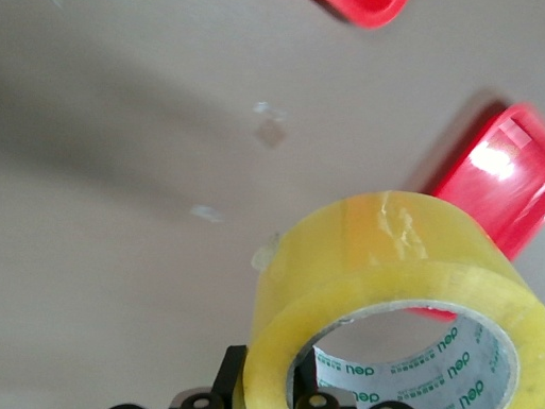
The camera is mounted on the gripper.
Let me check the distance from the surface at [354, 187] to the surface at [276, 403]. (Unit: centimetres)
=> About 39.5 centimetres, straight-line.
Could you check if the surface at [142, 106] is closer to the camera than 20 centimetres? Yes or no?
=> no
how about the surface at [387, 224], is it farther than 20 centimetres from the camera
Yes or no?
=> no
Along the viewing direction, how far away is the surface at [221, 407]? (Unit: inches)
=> Somewhere near 4.6 inches.
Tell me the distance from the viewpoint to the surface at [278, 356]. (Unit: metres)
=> Around 0.130 metres.
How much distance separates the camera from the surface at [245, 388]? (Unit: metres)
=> Around 0.139 metres.
